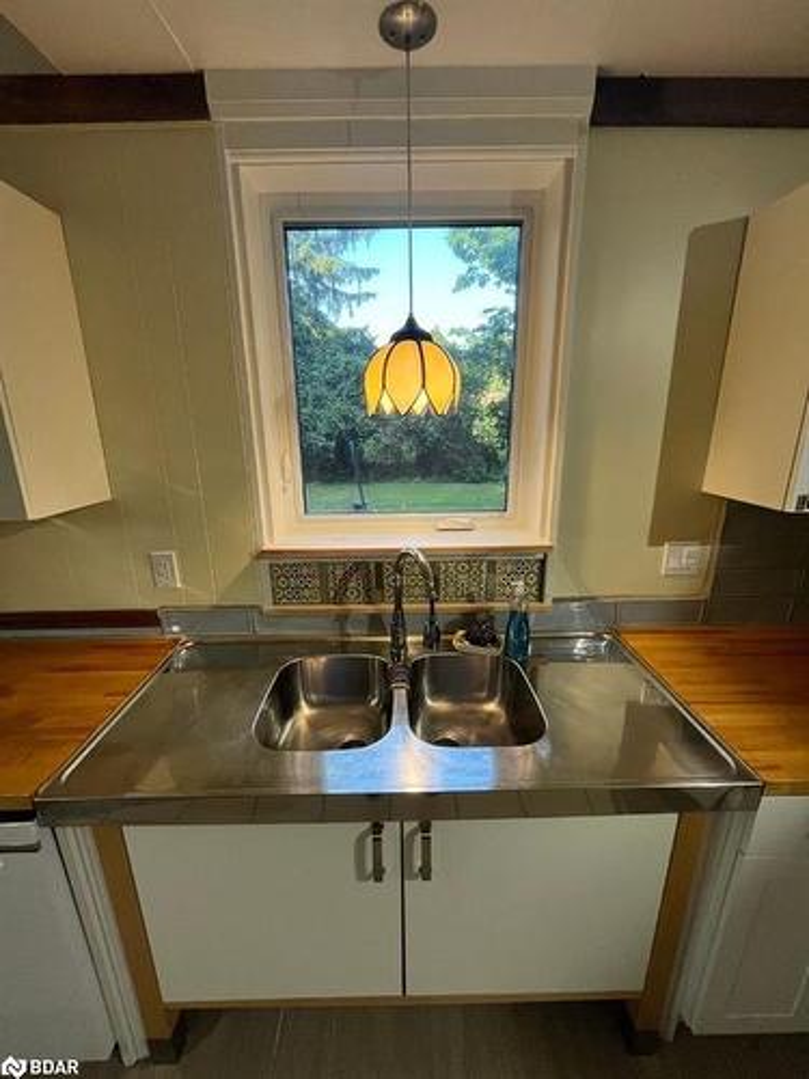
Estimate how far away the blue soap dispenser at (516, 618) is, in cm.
117.2
